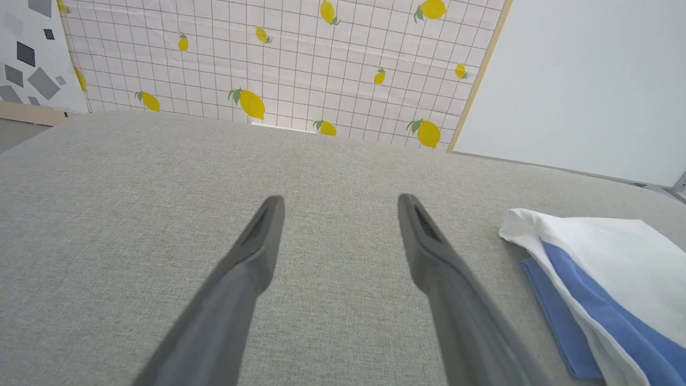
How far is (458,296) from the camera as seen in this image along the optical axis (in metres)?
0.070

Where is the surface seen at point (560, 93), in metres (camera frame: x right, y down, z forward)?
(0.790, -0.364, 1.054)

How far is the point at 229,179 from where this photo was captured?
30.9 centimetres

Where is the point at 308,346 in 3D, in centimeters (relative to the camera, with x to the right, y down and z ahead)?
(-2.2, 9.9, 18.8)

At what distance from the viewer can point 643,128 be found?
1.133m

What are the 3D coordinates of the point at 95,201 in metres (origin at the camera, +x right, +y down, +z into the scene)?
(-0.230, 0.008, 0.254)

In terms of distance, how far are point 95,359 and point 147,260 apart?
0.073 meters

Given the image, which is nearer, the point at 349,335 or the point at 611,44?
the point at 349,335

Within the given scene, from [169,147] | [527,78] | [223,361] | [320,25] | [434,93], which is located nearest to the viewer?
[223,361]

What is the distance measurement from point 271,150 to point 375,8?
0.617 metres

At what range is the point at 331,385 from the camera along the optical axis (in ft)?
0.570

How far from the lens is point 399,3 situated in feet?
2.503

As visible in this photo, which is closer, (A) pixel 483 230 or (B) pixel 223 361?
(B) pixel 223 361

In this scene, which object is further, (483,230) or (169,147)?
(169,147)

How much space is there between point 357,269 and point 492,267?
0.127 metres

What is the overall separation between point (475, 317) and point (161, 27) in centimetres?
104.3

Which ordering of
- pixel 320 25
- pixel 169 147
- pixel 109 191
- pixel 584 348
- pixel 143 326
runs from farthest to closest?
pixel 320 25
pixel 169 147
pixel 109 191
pixel 584 348
pixel 143 326

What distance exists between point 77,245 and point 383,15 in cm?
83.6

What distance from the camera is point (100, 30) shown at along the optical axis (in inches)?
31.07

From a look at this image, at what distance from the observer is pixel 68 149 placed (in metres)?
0.318

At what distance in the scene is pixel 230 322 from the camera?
0.225 feet

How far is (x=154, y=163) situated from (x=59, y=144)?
140 millimetres

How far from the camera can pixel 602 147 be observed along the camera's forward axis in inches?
46.63
